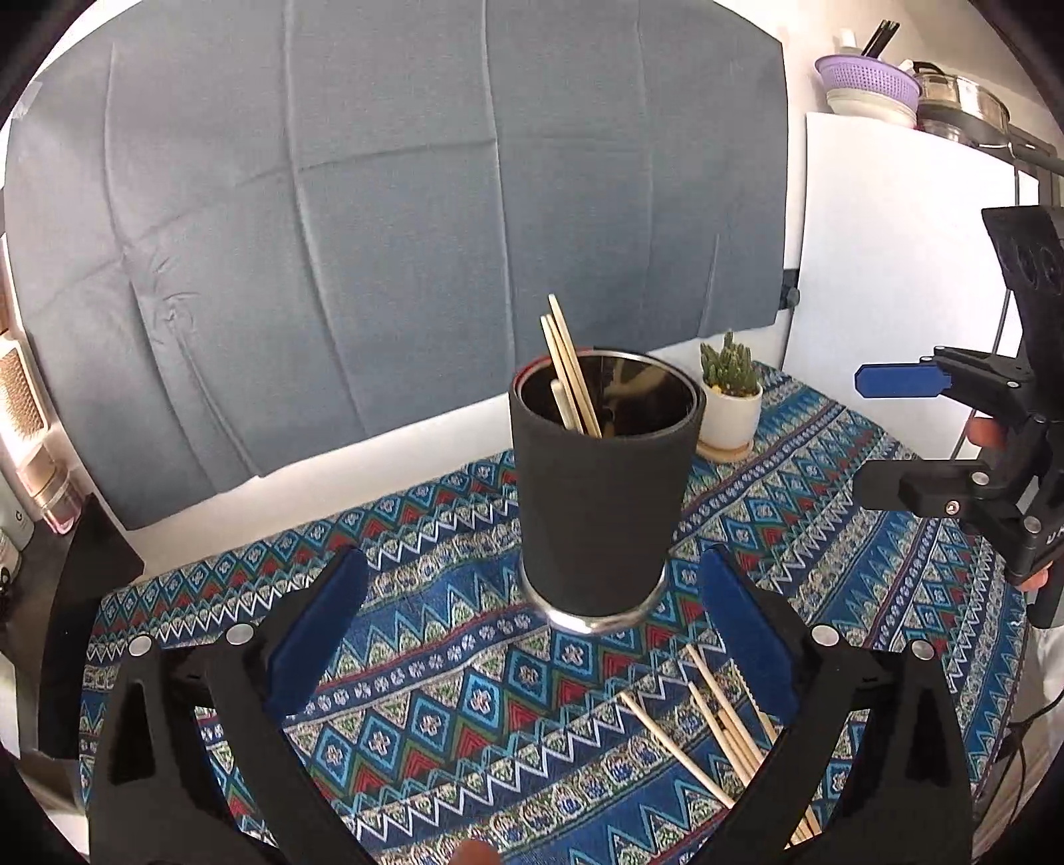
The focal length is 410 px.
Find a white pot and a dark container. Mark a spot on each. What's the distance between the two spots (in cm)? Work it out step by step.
White pot: at (729, 422), depth: about 37.9 cm
Dark container: at (600, 503), depth: about 19.5 cm
Difference across the image: about 17.4 cm
Depth difference = 37.9 - 19.5 = 18.4 cm
Straight-line distance = sqrt(difference across the image^2 + depth difference^2) = sqrt(17.4^2 + 18.4^2) = 25.3 cm
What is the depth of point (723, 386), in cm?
38.2
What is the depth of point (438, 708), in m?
0.217
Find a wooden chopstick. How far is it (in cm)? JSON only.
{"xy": [666, 743], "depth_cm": 18.3}
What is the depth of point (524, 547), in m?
0.270
